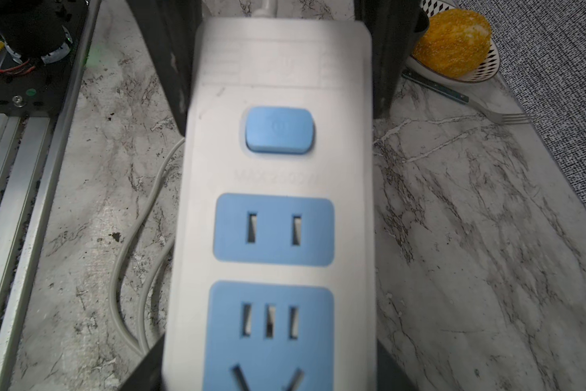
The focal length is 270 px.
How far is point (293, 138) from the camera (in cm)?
7.7
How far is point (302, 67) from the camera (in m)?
0.08
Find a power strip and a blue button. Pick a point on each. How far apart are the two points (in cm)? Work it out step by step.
Power strip: pixel (270, 353), depth ≈ 6.8 cm
Blue button: pixel (278, 128), depth ≈ 7.8 cm
Difference across the image ≈ 5.5 cm
Depth difference = 7.8 - 6.8 = 1.0 cm
Straight-line distance = √(difference across the image² + depth difference²) = √(5.5² + 1.0²) = 5.6 cm
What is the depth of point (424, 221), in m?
0.35
